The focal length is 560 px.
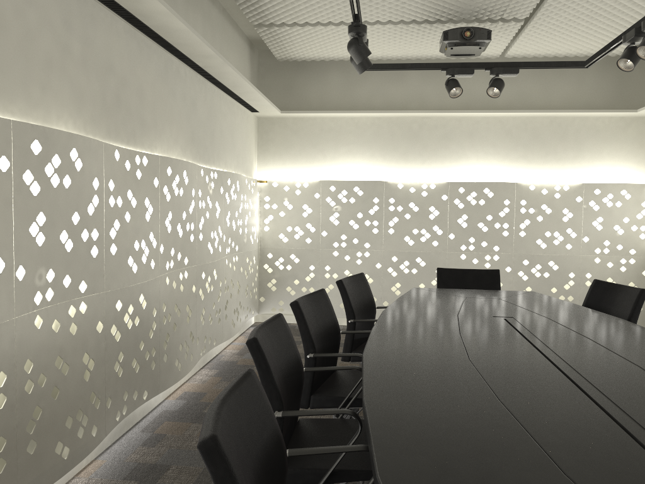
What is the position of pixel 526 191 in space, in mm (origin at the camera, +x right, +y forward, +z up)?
(1864, 5095, 462)

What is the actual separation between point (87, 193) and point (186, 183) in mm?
1129

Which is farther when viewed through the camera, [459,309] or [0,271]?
[459,309]

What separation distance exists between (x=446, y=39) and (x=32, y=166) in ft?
9.41

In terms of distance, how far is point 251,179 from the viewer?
5130 millimetres

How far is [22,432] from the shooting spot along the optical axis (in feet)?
6.27

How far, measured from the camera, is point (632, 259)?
203 inches

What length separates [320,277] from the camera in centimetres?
535

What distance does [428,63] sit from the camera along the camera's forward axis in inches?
144

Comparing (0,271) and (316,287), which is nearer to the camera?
(0,271)

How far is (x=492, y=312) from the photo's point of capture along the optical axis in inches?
105

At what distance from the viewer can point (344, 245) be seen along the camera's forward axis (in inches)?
214

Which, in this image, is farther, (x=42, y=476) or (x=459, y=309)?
(x=459, y=309)

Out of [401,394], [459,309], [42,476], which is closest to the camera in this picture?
[401,394]

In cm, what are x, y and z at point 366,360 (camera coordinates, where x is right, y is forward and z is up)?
(14, 179, -38)

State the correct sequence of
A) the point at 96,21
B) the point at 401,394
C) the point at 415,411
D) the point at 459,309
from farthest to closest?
the point at 459,309 > the point at 96,21 > the point at 401,394 > the point at 415,411

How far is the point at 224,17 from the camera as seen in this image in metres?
4.32

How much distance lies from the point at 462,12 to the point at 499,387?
10.1 feet

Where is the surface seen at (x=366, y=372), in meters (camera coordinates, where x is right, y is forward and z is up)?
(0.13, 1.65, -0.39)

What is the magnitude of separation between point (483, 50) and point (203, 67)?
199 cm

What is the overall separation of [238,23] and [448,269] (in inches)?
106

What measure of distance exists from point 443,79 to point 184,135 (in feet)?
9.12

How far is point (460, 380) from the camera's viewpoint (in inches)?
62.5
